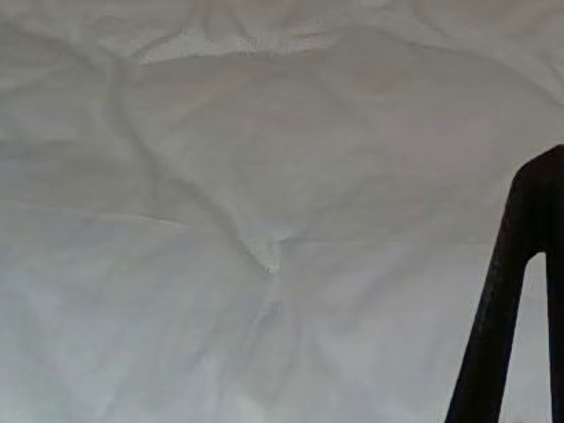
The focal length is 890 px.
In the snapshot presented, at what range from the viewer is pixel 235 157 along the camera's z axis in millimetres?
552

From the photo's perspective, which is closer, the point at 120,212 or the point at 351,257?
the point at 351,257

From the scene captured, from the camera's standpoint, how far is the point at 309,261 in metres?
0.48

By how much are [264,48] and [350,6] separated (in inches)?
3.06

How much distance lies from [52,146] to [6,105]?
65 millimetres

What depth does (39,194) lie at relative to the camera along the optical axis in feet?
1.82

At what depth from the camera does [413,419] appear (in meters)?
0.40

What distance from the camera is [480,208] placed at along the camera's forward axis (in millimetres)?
478

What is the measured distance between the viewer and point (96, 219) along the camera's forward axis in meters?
0.53

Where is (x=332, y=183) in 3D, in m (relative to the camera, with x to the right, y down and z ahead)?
(0.031, -0.016, 0.519)

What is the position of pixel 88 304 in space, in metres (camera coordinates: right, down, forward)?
(-0.094, 0.047, 0.489)

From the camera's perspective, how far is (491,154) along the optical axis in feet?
1.68

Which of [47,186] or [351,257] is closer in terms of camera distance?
[351,257]

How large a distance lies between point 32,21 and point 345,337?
1.292 feet

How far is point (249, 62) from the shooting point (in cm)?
62.7

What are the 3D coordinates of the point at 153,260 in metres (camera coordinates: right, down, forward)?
(-0.064, 0.026, 0.500)

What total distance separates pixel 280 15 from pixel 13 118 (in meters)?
0.19

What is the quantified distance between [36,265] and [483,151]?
0.25m

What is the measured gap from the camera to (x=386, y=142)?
0.54 meters
